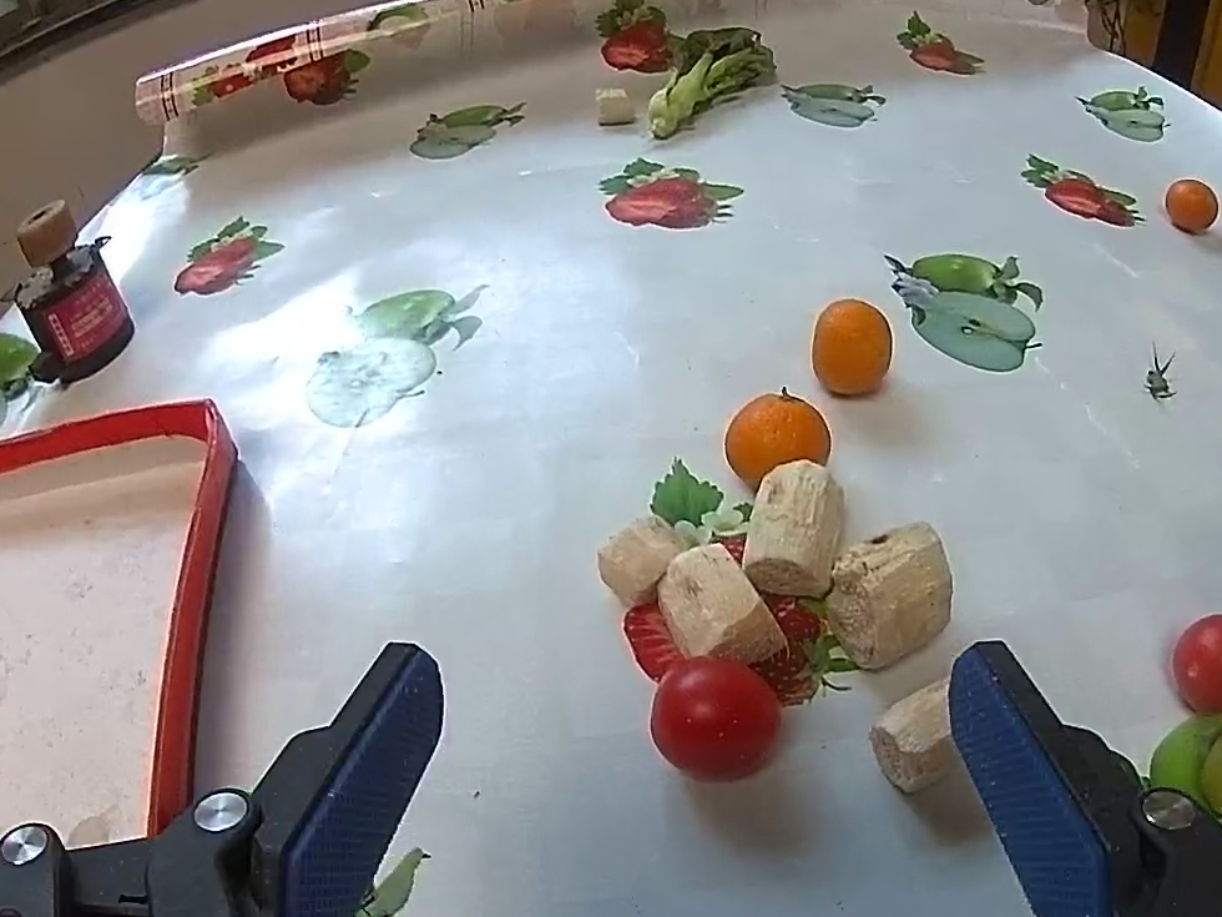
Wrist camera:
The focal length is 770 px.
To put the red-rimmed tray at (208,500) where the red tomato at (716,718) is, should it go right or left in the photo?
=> right
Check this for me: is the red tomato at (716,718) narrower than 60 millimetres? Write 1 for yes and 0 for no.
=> 1
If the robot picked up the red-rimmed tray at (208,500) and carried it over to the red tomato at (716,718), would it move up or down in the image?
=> down
